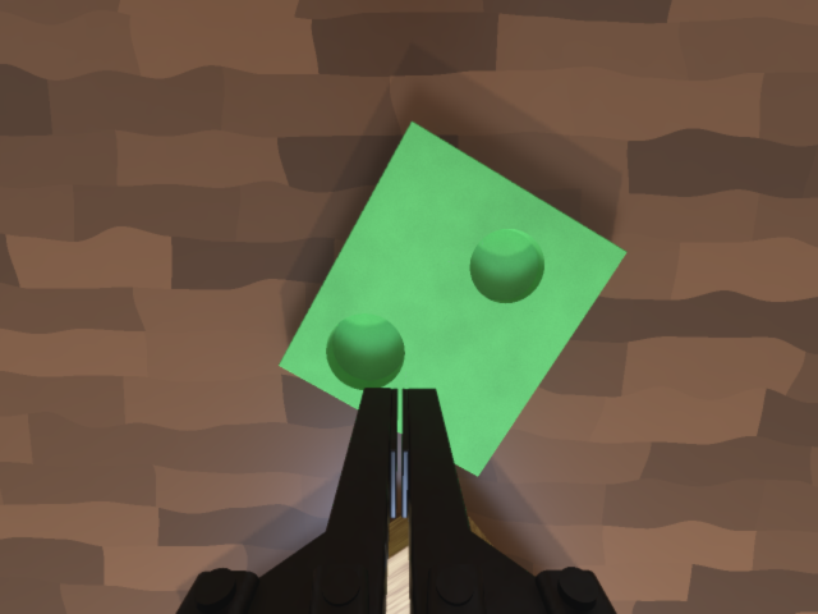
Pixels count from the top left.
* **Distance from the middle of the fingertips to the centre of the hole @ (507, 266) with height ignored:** 0.059 m
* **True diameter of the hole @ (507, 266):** 0.038 m
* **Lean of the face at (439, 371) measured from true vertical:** 90 degrees
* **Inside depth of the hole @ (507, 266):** 0.012 m
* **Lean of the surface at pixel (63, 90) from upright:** 90 degrees
